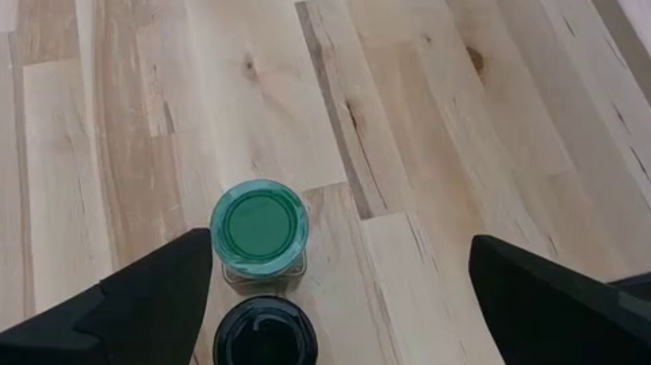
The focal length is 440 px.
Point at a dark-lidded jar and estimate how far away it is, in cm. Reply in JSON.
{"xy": [264, 349], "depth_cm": 18.3}
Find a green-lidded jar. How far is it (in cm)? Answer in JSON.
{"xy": [260, 225], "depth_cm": 19.9}
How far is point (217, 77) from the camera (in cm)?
34.6
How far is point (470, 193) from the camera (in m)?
0.325
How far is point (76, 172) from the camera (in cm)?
31.2
